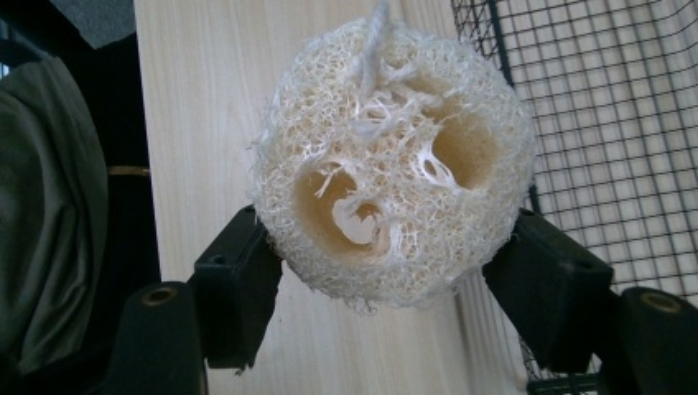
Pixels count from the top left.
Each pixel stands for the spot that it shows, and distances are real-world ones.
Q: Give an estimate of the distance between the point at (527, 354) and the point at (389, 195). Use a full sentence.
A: As the crow flies, the point at (527, 354) to the point at (389, 195) is 217 mm.
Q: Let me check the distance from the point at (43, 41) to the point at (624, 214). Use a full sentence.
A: A straight line from the point at (43, 41) to the point at (624, 214) would be 694 mm long.
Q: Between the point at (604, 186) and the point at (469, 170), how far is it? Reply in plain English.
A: Straight-line distance, the point at (469, 170) to the point at (604, 186): 214 mm.
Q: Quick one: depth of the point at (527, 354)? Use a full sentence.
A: Looking through the camera, the point at (527, 354) is about 231 mm away.
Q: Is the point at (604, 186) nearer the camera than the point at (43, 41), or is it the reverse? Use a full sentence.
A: Between the point at (604, 186) and the point at (43, 41), the one that comes first in depth is the point at (604, 186).
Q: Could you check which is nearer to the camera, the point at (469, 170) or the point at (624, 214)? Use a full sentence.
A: Checking the point at (469, 170) against the point at (624, 214), the one with less depth is the point at (469, 170).
